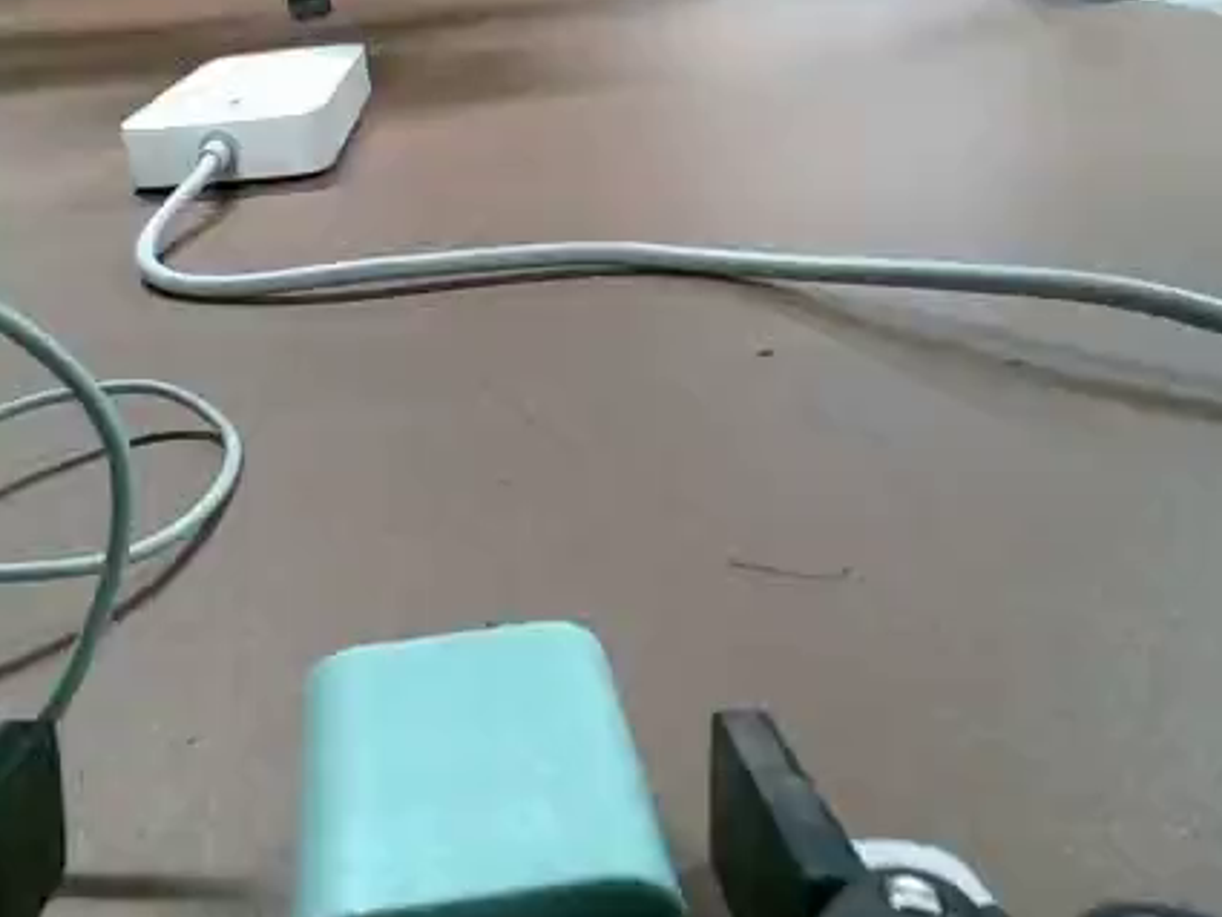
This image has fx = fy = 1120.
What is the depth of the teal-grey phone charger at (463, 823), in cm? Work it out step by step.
Physical span ≈ 3.9 cm
Opposite edges: (303, 826), (657, 820)
Apparent span = √((657 − 303)² + (826 − 820)²) = 354 px
Distance from the camera = focal length × physical span / apparent span = 1120 × 3.9 / 354 = 12.3 cm
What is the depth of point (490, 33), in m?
0.768
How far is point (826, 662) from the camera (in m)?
0.173
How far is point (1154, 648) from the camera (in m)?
0.168
